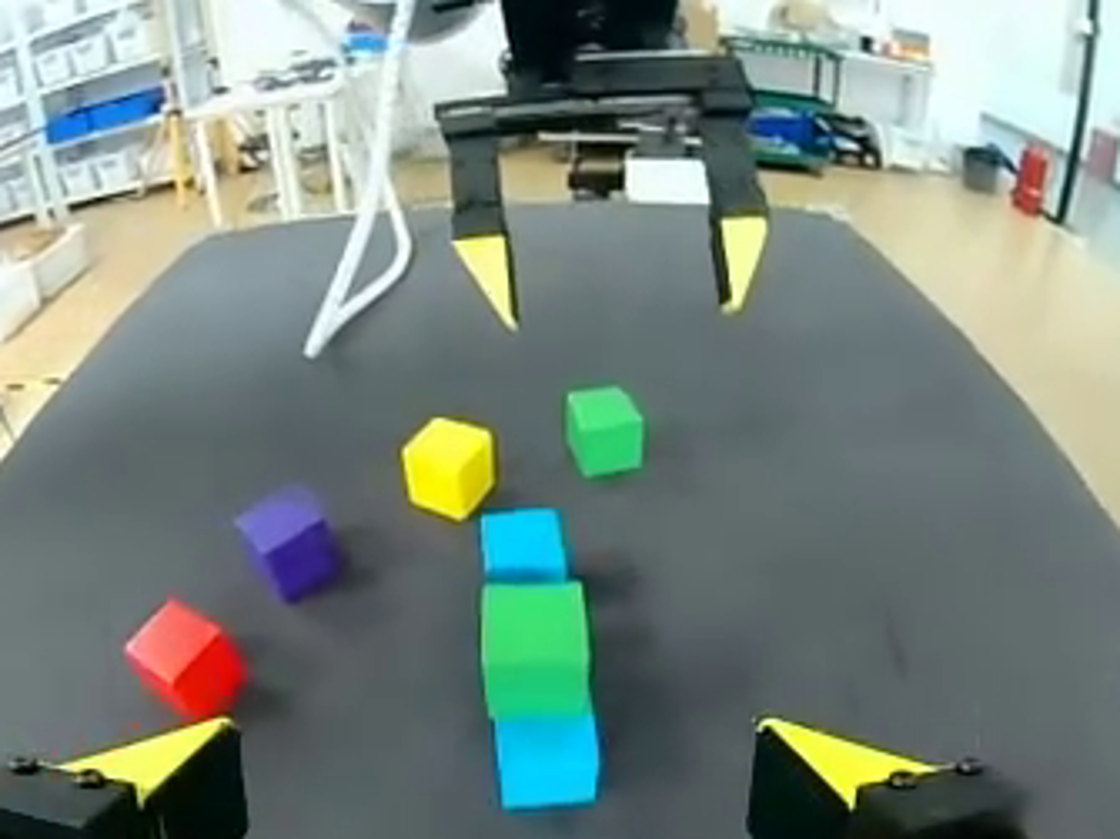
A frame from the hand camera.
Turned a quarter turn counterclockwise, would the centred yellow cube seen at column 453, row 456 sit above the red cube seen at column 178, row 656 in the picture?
yes

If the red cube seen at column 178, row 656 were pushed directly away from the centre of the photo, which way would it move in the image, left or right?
left

